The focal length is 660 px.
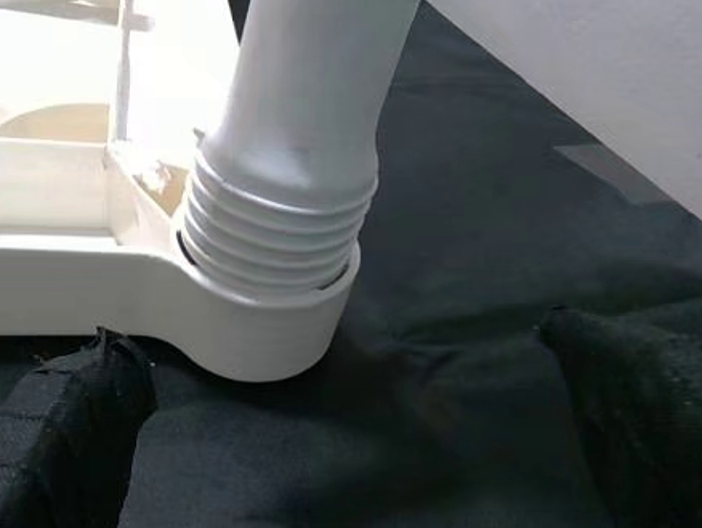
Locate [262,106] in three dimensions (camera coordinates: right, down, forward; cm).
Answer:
(-2.2, -3.8, 16.0)

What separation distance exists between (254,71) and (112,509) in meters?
0.111

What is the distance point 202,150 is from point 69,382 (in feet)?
0.350

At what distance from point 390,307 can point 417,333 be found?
1.6 centimetres

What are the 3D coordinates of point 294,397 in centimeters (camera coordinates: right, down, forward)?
(-1.9, 4.3, 21.0)

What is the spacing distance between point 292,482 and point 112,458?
11.2cm

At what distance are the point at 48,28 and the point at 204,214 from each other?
0.257m

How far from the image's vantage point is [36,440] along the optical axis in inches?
2.69

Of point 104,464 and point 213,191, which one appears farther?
point 213,191

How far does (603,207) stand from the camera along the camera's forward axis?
15.15 inches

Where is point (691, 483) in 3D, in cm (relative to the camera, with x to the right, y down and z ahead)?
(3.7, 2.4, 7.2)

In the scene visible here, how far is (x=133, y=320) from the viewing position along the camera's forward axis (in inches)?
7.84

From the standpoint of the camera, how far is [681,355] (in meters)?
0.080

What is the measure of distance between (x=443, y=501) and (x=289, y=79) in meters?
0.128

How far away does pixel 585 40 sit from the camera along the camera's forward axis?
0.643 m

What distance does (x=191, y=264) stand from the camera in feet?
0.606

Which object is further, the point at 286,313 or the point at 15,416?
the point at 286,313

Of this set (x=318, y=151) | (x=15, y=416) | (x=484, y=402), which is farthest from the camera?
(x=484, y=402)

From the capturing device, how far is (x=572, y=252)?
0.329 m

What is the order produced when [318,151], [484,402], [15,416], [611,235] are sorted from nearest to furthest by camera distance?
[15,416] → [318,151] → [484,402] → [611,235]

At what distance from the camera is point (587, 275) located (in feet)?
1.034

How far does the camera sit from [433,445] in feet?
0.689
